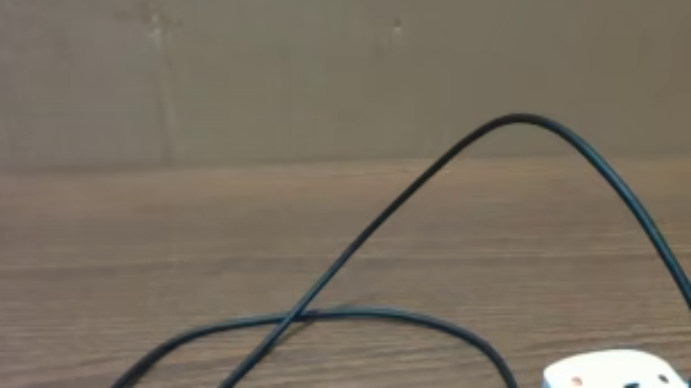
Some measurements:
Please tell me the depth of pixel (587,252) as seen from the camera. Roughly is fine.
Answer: ~486 millimetres
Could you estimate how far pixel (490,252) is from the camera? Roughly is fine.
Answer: ~496 millimetres
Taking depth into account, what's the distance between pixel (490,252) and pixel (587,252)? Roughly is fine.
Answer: ~67 millimetres
